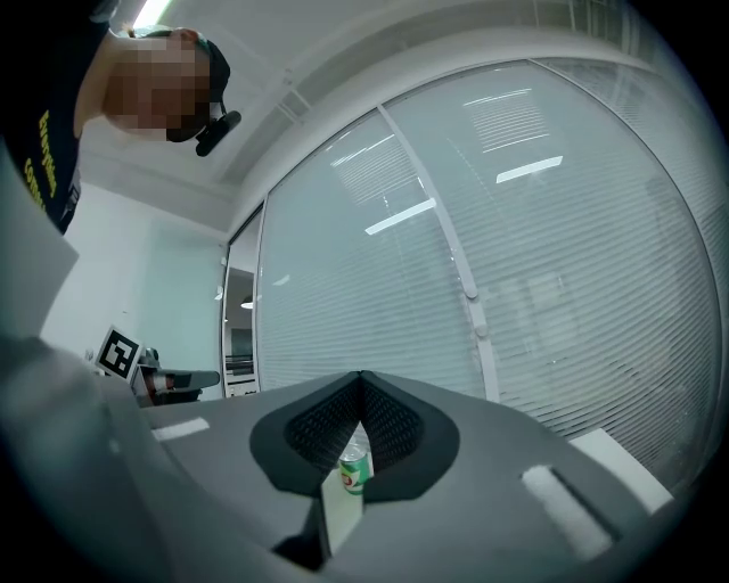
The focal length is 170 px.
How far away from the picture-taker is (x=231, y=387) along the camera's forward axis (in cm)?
158.9

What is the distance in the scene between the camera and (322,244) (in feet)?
2.408

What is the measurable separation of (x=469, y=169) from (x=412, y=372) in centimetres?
66.0

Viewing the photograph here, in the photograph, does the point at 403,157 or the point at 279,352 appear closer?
the point at 403,157

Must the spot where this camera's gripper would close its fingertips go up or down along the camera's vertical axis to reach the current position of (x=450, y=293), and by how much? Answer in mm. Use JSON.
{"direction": "up", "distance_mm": 35}

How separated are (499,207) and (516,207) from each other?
50mm

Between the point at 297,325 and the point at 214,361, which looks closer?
the point at 297,325

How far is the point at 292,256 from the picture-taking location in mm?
844

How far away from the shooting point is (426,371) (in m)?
0.429

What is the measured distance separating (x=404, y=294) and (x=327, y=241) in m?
0.413

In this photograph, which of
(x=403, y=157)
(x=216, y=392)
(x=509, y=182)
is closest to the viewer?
(x=509, y=182)

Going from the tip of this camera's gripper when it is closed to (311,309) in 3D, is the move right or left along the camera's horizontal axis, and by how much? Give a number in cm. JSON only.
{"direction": "left", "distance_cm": 21.2}

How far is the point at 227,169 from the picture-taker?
64.43 inches

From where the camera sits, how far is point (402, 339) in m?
0.482

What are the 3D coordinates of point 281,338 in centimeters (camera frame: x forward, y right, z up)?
(78.0, -40.1, -25.7)

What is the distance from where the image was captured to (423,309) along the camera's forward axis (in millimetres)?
468

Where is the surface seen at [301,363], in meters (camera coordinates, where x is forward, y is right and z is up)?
(0.683, -0.269, -0.334)

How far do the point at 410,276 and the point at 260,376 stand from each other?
0.985 meters

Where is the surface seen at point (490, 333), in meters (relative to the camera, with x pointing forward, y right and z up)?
(0.360, 0.311, -0.115)

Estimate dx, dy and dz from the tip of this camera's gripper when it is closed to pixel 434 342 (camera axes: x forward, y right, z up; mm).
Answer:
(328, 198, -98)

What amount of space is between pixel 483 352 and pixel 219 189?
297.6 centimetres

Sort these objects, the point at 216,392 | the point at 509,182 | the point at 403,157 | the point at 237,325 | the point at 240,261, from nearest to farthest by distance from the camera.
the point at 509,182 → the point at 403,157 → the point at 216,392 → the point at 240,261 → the point at 237,325

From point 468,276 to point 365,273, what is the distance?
12.83 inches

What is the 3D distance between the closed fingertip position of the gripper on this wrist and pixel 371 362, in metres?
0.454

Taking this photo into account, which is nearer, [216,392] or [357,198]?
[357,198]

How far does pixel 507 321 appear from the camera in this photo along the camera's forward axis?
0.344 metres

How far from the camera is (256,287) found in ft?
3.289
